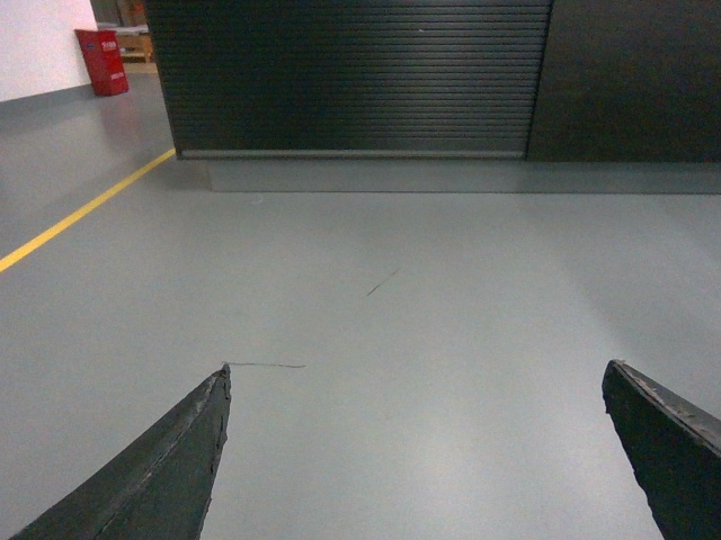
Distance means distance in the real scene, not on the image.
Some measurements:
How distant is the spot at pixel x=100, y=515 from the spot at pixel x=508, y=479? Roughly 0.770 m.
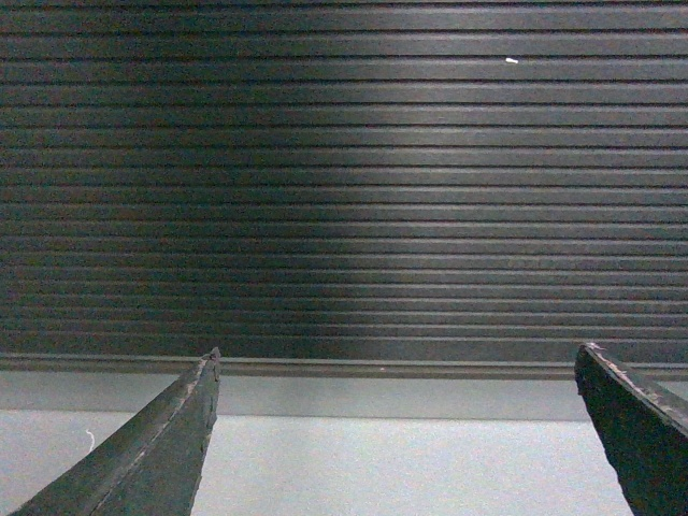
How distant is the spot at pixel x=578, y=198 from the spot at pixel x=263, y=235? Roughly 0.385 m.
